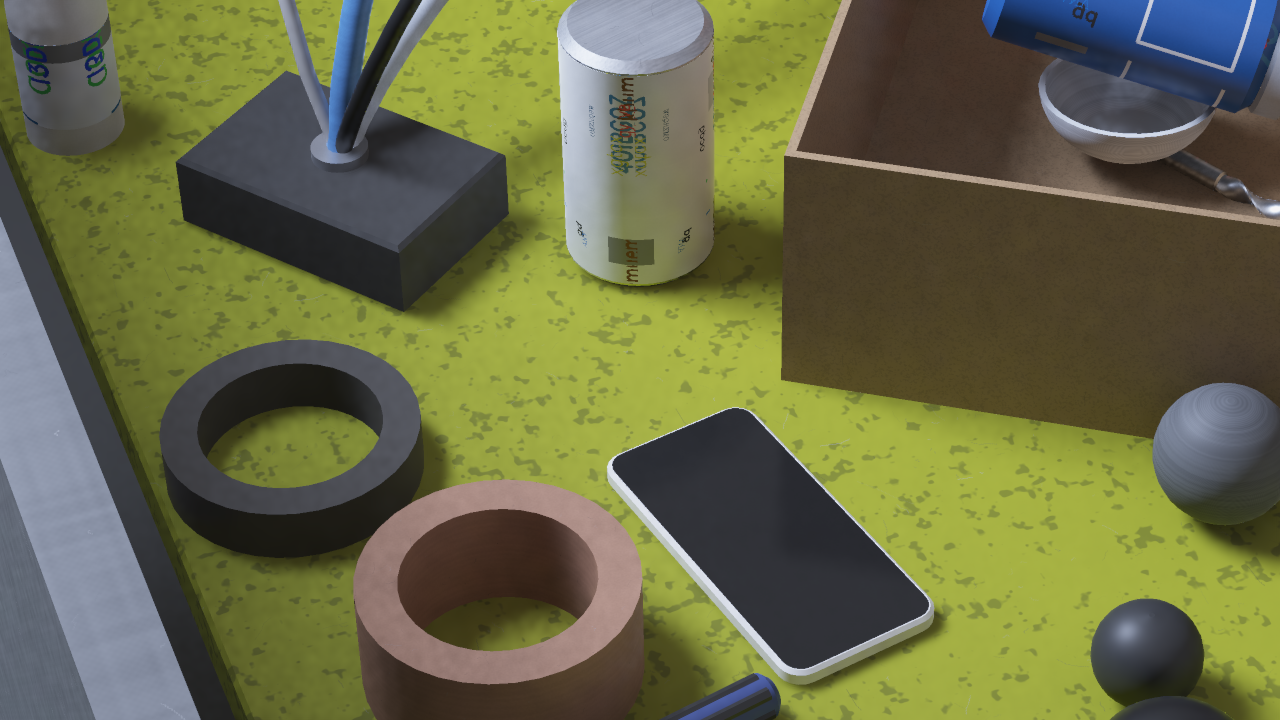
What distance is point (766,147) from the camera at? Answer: That's 1.51 meters.
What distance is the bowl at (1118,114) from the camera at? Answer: That's 1.50 meters.
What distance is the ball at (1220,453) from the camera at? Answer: That's 1.28 meters.
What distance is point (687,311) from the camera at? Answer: That's 1.43 meters.
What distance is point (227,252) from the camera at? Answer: That's 1.46 meters.
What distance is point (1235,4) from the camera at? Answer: That's 1.42 meters.
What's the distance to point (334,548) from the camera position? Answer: Roughly 1.32 meters from the viewpoint.
